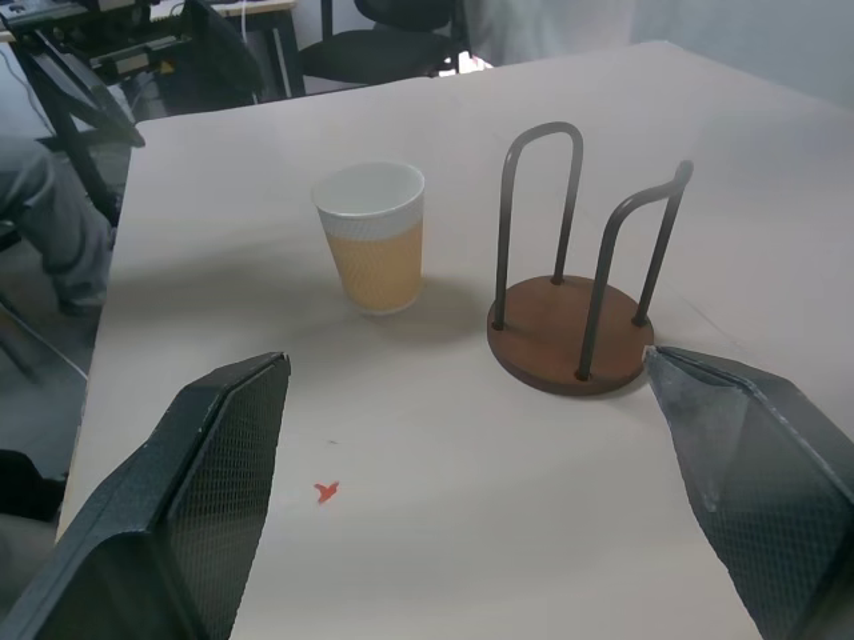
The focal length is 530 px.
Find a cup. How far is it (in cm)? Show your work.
Location: (387, 196)
Opposite edges: (368, 163), (368, 314)
Size in the image = 314 − 163 = 151 px
True size ≈ 10.1 cm
Depth = focal length × true size ÷ size in the image = 530 × 10.1 ÷ 151 = 35.5 cm
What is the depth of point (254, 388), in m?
0.08
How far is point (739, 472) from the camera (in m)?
0.07
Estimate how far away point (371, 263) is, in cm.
33.6
